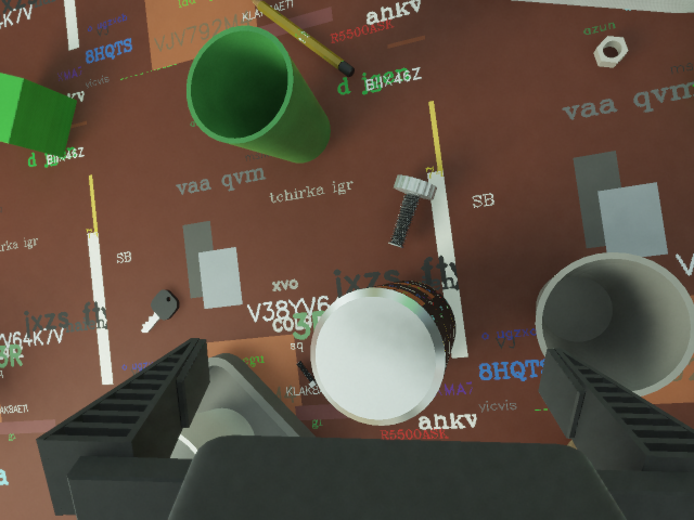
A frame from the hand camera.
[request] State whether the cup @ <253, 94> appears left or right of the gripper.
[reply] left
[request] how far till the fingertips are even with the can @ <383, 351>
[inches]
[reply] 2.9 inches
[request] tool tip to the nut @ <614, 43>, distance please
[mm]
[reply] 287 millimetres
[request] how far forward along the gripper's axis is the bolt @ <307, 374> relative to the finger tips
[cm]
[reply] 18.2 centimetres
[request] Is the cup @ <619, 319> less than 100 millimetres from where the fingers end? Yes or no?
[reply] no
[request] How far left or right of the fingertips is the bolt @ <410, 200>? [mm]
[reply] 34 millimetres to the right
